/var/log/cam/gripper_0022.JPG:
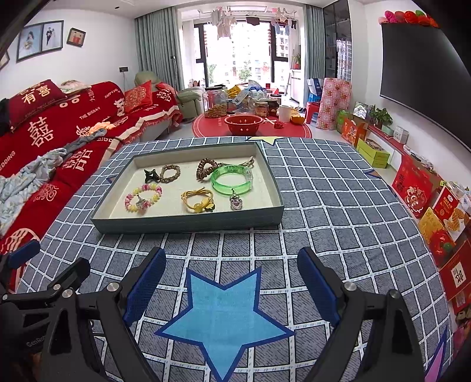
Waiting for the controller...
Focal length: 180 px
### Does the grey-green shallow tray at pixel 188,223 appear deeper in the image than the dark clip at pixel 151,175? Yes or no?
No.

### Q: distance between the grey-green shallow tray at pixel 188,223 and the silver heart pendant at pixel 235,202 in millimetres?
approx 81 mm

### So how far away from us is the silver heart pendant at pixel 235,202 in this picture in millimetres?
I'd say 274 mm.

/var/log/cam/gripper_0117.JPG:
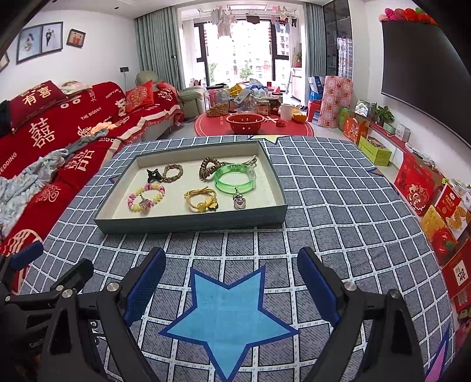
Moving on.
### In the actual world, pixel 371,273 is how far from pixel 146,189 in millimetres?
Roughly 389 mm.

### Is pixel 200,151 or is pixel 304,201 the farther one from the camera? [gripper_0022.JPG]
Pixel 200,151, by depth.

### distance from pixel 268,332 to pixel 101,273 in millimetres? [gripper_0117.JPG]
~222 mm

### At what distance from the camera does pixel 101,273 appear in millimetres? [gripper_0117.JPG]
Looks like 189 mm.

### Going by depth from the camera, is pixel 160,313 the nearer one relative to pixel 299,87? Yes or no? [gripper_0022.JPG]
Yes.

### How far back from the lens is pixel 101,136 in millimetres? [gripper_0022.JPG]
Around 987 mm.

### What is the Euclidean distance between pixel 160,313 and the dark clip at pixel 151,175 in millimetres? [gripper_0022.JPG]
Approximately 270 mm.

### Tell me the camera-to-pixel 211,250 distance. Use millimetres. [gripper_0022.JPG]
It's roughly 218 mm from the lens.

